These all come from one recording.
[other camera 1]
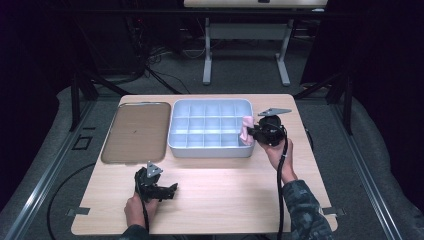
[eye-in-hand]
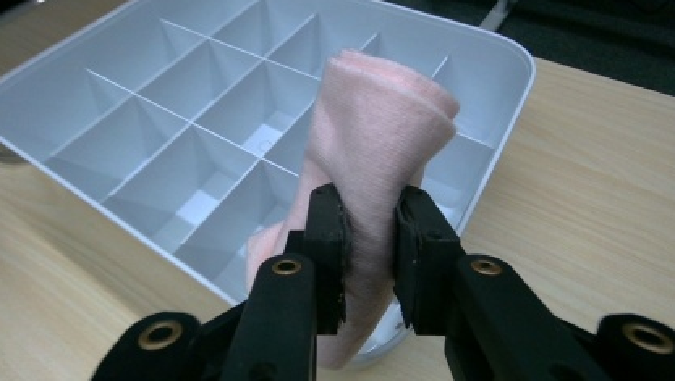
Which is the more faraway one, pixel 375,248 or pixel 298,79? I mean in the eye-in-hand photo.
pixel 298,79
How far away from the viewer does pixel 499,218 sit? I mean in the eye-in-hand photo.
10.0in
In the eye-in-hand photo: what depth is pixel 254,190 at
9.3in
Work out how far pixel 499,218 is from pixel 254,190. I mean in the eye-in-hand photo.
6.8in
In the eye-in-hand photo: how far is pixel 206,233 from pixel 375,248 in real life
5.9in
